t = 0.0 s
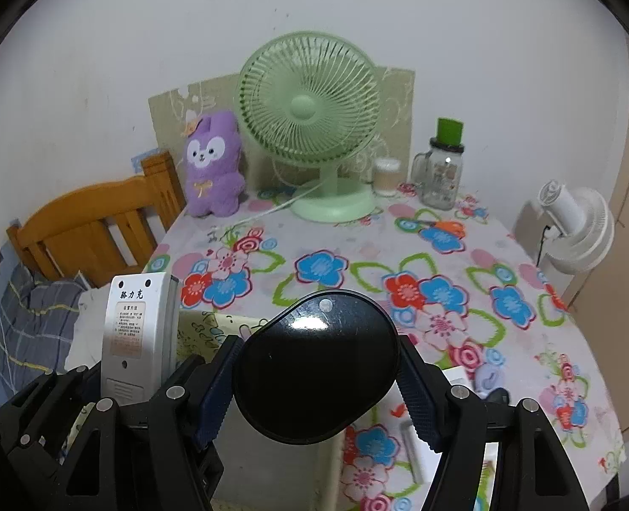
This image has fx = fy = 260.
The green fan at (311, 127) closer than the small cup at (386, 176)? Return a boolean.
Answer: True
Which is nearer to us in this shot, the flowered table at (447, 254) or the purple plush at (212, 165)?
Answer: flowered table
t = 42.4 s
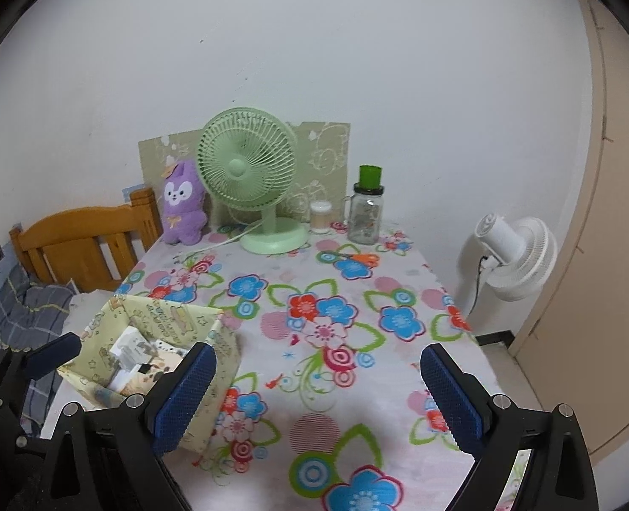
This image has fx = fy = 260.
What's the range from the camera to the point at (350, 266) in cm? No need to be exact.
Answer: 55
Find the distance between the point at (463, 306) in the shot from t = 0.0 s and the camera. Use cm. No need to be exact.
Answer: 30
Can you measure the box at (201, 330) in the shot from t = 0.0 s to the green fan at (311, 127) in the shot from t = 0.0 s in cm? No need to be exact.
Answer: 28
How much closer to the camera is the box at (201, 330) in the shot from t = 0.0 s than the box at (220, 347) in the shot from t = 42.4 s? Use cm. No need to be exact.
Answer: 7
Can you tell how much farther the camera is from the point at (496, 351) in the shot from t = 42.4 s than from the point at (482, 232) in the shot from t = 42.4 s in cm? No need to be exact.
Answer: 48
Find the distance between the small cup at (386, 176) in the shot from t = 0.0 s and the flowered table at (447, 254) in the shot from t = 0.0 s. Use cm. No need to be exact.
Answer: 22
